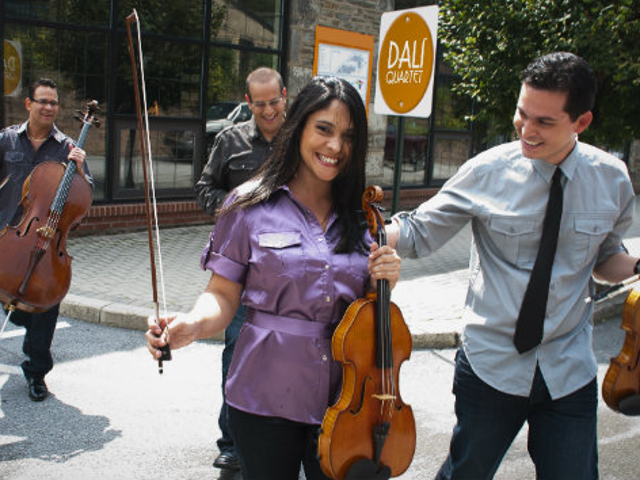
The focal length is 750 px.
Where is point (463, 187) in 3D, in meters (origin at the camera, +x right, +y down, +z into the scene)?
(0.52, -0.19, 2.78)

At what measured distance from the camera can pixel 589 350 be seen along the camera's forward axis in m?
2.71

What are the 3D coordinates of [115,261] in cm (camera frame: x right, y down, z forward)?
(-229, 24, 836)

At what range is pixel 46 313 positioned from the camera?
4.66 metres

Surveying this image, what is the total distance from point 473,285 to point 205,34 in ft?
27.3

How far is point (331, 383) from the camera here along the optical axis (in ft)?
7.64

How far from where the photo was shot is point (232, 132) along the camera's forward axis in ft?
13.5

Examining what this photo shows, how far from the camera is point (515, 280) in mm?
2650

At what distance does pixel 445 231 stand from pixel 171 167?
26.4ft

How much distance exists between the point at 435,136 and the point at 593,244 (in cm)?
1182

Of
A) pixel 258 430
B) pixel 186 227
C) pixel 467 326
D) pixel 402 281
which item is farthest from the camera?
pixel 186 227

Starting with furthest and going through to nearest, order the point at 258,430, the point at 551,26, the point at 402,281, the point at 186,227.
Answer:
the point at 186,227
the point at 402,281
the point at 551,26
the point at 258,430

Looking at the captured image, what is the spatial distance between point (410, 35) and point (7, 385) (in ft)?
13.6

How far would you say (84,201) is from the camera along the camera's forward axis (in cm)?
452

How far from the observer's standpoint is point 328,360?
90.8 inches

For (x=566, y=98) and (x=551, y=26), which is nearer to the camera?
(x=566, y=98)

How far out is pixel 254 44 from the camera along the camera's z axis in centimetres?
1090

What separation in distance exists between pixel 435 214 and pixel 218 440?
1.86 metres

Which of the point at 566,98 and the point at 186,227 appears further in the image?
the point at 186,227

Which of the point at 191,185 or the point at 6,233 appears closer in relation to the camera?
the point at 6,233

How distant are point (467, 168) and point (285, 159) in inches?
29.1

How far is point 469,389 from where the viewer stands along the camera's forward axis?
2664 millimetres

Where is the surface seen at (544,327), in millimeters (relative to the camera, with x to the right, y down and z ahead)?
(764, 298, 2601)
